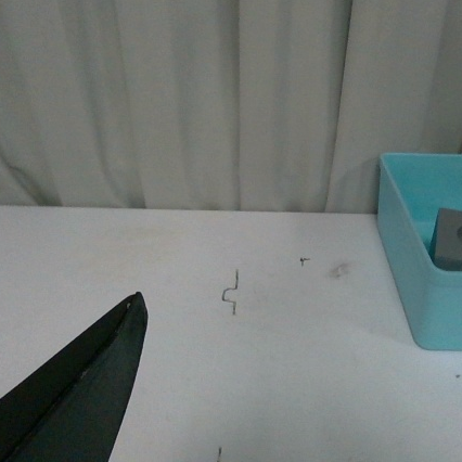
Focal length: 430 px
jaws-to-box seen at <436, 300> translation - right by 13.1 centimetres, down by 18.5 centimetres and forward by 20.4 centimetres
